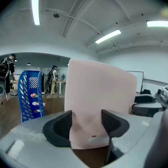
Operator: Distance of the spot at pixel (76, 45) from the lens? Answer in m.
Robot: 2.553
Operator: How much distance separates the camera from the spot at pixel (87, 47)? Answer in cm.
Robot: 291.0
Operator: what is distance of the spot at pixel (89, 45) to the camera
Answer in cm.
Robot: 263.5
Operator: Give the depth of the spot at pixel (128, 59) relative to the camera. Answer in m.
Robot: 1.819
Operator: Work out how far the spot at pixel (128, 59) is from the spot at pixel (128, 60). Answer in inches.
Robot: 2.7
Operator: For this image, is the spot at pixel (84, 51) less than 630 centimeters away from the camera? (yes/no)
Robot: Yes
